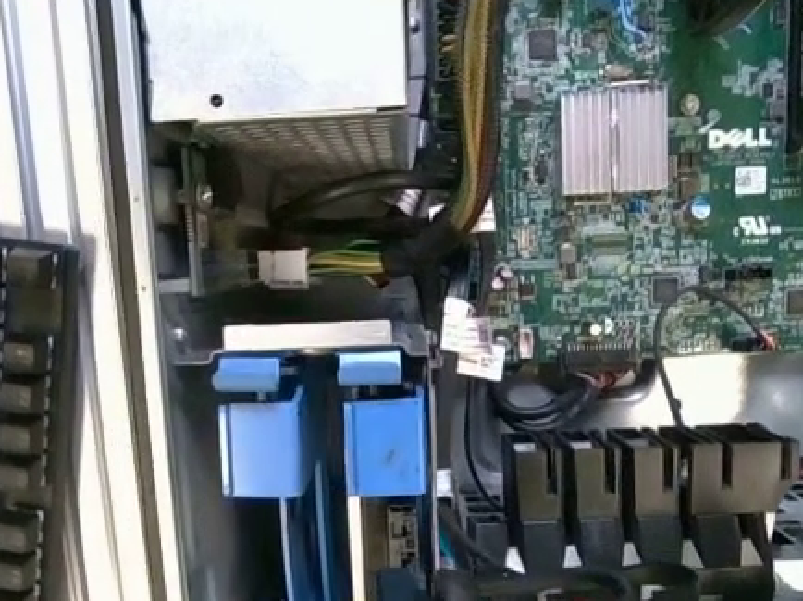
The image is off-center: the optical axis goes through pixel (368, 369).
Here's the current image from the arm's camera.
1. With the camera at the origin and axes x right, y up, z backward, what are the coordinates of the ribbed silver heatsink in cm?
(10.2, 9.6, -30.5)
